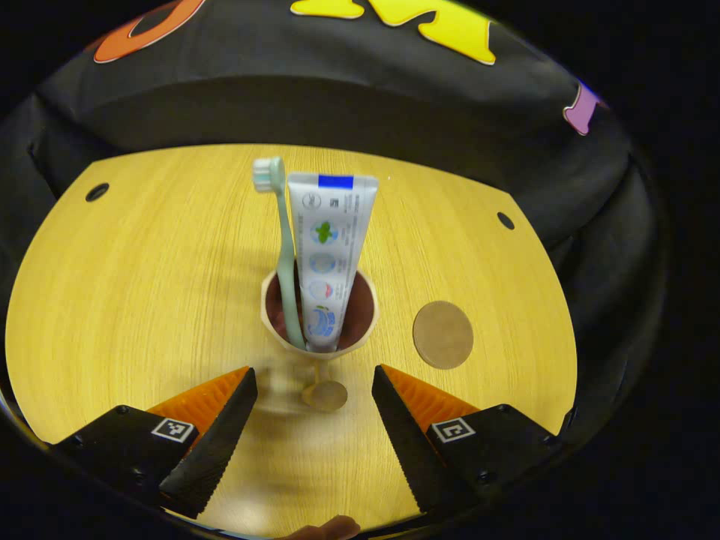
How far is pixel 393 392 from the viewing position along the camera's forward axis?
0.378 feet

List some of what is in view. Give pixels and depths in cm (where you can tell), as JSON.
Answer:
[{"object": "cup", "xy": [357, 318]}, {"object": "coaster", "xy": [442, 334], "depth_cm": 25.7}, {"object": "table", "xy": [142, 300], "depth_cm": 17.3}, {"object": "toothbrush", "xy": [284, 247]}, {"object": "toothpaste", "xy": [328, 255]}]

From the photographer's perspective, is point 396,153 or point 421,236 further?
point 396,153

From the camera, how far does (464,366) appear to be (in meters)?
0.24

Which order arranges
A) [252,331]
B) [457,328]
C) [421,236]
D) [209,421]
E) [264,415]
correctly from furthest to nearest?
1. [421,236]
2. [457,328]
3. [252,331]
4. [264,415]
5. [209,421]

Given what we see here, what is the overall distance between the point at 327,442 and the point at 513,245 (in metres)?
0.48

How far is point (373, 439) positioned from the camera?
17.5 centimetres

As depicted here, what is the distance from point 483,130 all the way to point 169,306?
61.1cm

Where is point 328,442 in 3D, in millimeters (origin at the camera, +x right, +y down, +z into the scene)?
(-19, 177, 163)

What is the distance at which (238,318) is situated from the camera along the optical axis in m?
0.20

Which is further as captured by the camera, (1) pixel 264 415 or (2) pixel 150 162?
(2) pixel 150 162

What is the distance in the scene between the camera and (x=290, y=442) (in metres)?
0.15

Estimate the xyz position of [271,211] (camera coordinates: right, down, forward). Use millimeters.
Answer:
(-113, -88, 290)

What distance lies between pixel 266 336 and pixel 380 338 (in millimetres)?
113

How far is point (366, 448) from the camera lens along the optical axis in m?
0.17

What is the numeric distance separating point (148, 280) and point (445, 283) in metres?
0.36

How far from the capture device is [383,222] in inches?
13.07

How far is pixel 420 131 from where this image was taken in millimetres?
376
